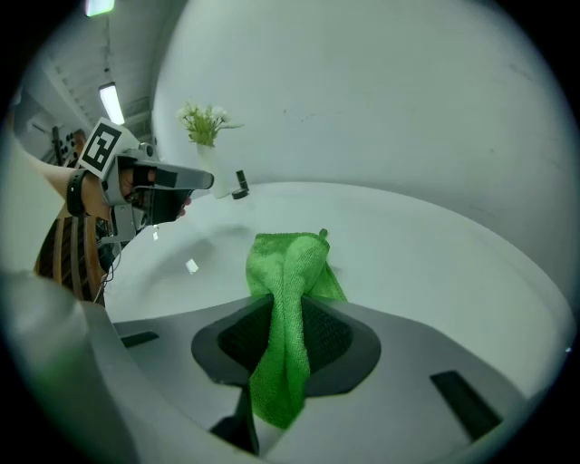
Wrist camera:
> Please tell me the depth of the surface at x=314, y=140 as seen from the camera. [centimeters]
Approximately 32.3 cm.
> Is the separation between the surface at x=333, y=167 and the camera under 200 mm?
No
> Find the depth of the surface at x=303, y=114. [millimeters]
Close to 297 mm.
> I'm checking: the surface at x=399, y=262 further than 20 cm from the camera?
No
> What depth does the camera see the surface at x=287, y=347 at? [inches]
3.5 in, roughly.
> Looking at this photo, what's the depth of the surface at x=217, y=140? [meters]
It's roughly 0.575 m from the lens.
